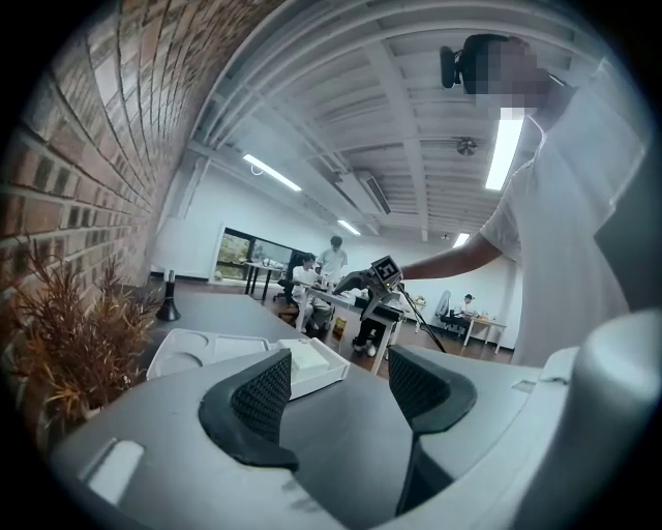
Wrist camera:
Operator: Depth ordering question: point (362, 241) in front of point (308, 379) relative to the camera?
Robot: No
Operator: how far away is point (358, 153) from point (362, 241)
Measure in metres.
Robot: 2.95
Operator: Range to point (358, 153) (metres)?
Robot: 2.12
Operator: Tell me how far into the scene point (320, 157) sits, measured from the camera. Measure in metres.
Robot: 2.10
Operator: What is the depth value of point (340, 329) (metres)?
Robot: 2.48
Operator: Compute the depth of point (454, 199) in camera coordinates. Measure in metres.
Robot: 2.35
Operator: depth of point (311, 172)
Measure in metres.
Robot: 2.71
Operator: Judging from the image, how far is point (340, 329) from point (320, 157) (metres)?
Robot: 2.76
